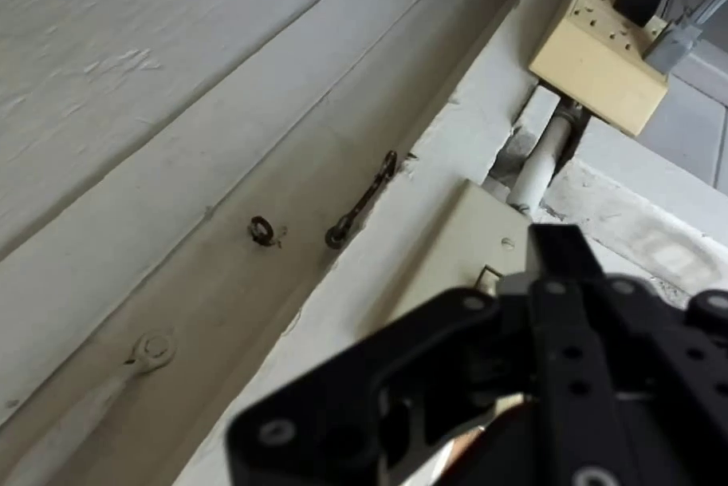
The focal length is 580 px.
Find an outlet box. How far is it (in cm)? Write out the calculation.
Pixel: (588, 60)
Edges: (555, 17), (666, 92)
Apparent size = sqrt((666 - 555)^2 + (92 - 17)^2) = 134 px
Actual size: about 8.7 cm
Distance = focal length * actual size / apparent size = 580 * 8.7 / 134 = 37.7 cm
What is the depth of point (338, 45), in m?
0.426
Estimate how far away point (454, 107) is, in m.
0.348
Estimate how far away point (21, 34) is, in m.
0.341
